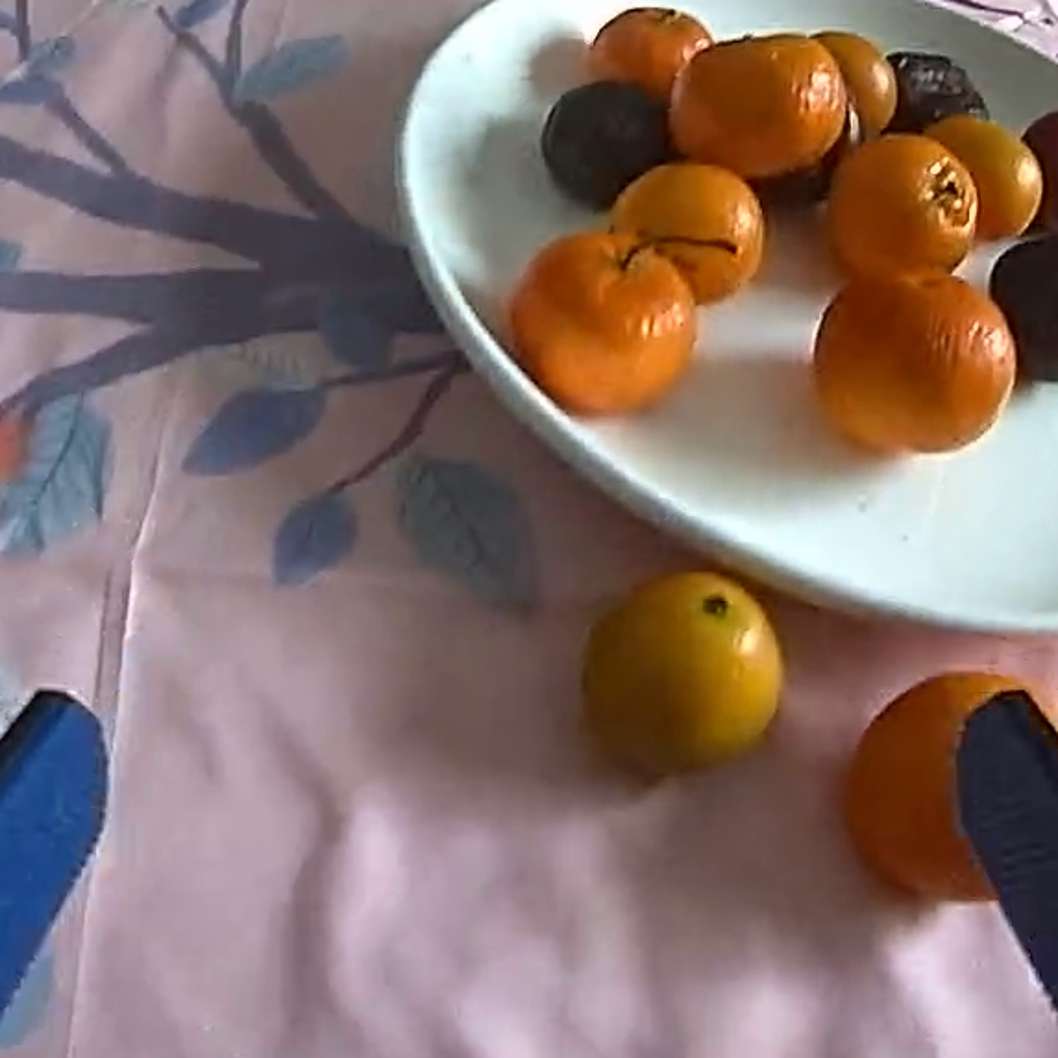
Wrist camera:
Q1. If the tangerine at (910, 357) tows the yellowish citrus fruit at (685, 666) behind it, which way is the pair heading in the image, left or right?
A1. Right

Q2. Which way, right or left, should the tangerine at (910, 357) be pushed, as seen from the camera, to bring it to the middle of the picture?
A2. Left

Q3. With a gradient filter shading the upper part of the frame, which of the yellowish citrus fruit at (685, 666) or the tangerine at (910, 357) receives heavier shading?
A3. The tangerine

